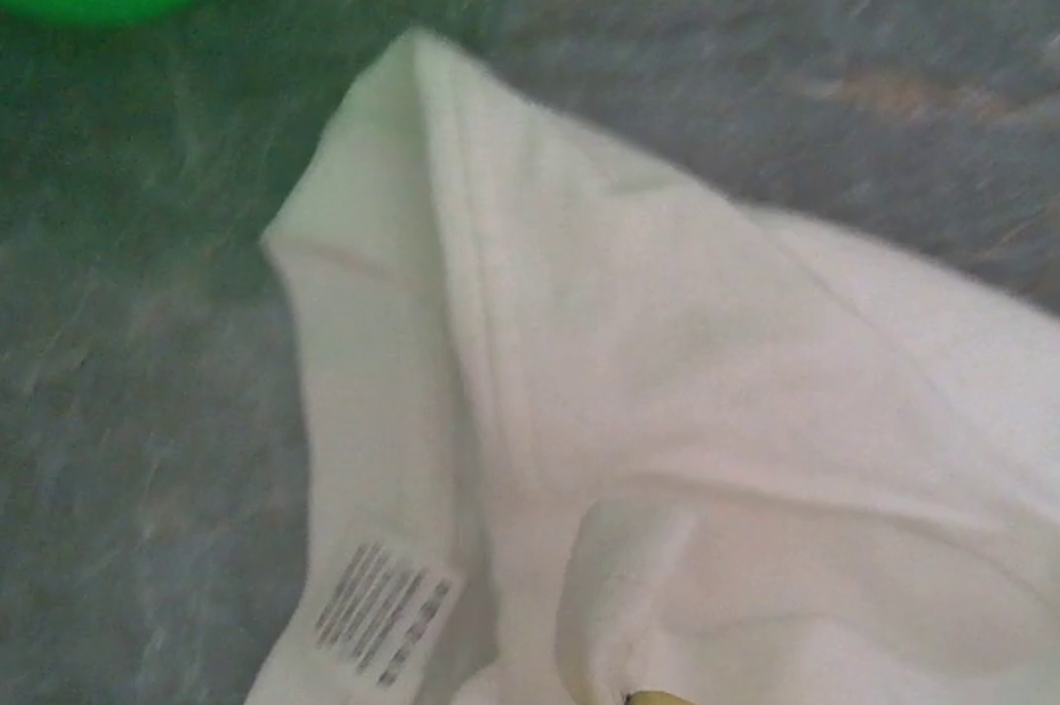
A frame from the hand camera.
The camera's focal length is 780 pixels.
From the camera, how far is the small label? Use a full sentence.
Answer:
The distance from the camera to the small label is 16.0 centimetres.
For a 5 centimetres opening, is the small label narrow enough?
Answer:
yes
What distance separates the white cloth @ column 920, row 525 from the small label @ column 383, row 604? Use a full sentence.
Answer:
Measured in 3D, the distance from the white cloth @ column 920, row 525 to the small label @ column 383, row 604 is 11.9 centimetres.
